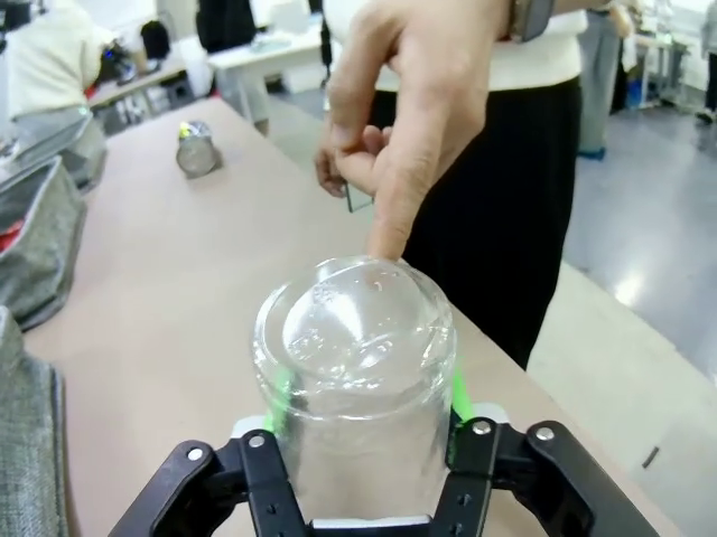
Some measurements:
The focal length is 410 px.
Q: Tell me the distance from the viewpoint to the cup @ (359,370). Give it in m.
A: About 0.099 meters.
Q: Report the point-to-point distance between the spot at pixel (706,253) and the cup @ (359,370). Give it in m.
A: approx 2.160 meters
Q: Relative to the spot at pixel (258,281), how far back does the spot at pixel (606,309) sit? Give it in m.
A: The spot at pixel (606,309) sits 1.013 meters further back.
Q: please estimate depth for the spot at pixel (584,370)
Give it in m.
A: It's about 1.146 meters away.
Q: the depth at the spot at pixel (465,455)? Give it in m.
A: Roughly 0.090 meters from the viewpoint.
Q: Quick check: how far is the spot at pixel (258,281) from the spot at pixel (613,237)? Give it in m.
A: Roughly 1.840 meters.
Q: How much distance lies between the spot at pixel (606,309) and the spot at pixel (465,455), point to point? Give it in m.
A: The distance is about 1.526 meters.
